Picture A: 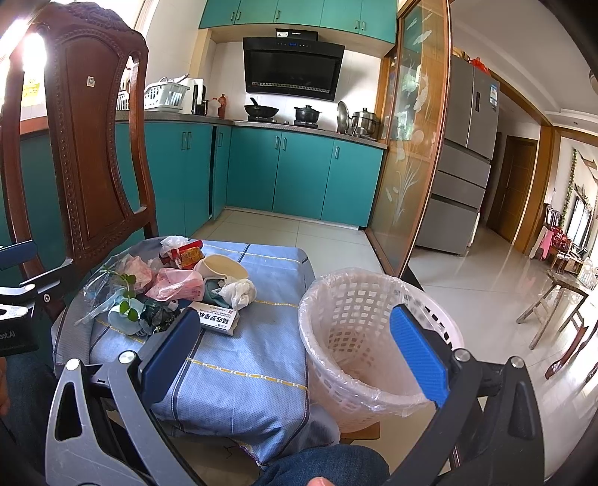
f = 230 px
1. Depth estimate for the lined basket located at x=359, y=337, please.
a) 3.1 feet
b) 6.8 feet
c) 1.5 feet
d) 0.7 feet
c
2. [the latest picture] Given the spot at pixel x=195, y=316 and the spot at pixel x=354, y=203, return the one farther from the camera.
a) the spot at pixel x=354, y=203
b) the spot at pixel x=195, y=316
a
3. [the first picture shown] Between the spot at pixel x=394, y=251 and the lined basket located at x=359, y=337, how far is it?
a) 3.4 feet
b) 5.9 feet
a
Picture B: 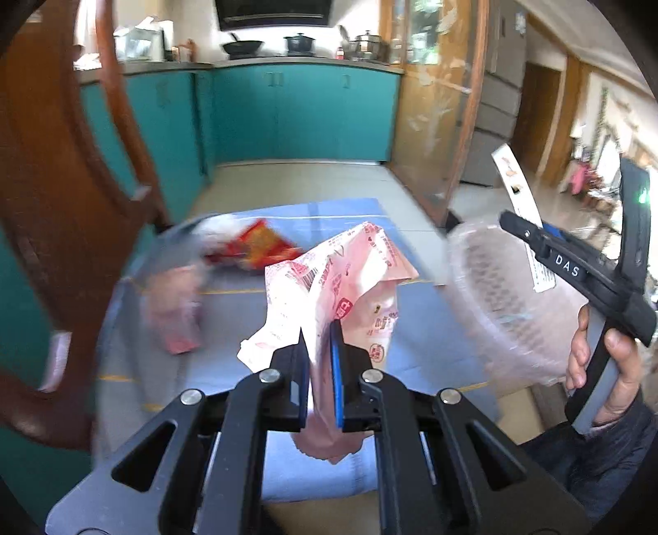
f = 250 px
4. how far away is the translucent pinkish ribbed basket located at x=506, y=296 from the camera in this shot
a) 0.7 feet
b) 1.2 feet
b
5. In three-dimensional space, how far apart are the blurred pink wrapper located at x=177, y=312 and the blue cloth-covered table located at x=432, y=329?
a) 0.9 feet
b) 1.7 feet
a
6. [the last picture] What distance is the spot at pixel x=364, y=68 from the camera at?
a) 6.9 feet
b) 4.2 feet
b
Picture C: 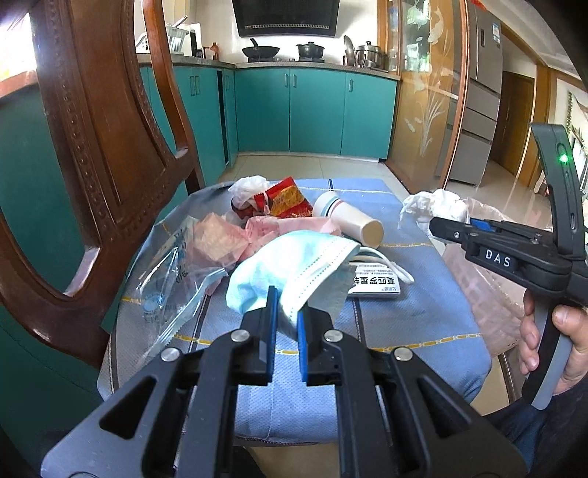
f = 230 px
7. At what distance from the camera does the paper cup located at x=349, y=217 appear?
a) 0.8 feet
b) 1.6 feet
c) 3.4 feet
a
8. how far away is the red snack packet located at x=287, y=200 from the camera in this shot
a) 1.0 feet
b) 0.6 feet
a
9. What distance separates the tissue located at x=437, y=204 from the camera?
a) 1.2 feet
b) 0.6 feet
b
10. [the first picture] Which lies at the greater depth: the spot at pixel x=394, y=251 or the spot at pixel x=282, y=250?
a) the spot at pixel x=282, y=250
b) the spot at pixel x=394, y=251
b
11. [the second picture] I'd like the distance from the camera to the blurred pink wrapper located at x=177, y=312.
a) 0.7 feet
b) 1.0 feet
a
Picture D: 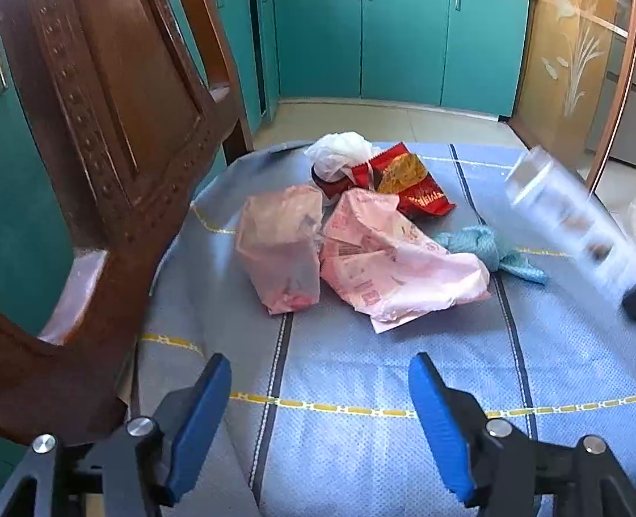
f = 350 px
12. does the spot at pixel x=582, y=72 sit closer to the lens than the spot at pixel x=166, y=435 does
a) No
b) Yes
a
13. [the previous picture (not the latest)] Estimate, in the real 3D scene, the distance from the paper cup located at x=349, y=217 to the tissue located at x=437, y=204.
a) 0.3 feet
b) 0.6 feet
a
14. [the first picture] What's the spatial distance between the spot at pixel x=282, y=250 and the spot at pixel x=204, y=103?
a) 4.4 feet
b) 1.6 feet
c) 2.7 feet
a
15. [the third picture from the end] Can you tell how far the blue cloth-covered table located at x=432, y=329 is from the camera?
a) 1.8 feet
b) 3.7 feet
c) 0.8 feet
c
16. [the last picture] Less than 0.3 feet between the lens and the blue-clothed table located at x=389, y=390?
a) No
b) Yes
a
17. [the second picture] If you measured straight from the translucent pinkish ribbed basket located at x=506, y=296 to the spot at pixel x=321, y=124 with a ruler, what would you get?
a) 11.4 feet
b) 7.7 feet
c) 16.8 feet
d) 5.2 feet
d
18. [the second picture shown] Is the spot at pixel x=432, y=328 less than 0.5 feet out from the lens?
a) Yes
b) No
b
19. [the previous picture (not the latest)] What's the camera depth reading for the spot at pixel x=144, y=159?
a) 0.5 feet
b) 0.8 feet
b
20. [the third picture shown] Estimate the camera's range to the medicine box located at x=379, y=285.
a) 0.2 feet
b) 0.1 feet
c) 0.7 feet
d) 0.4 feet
c
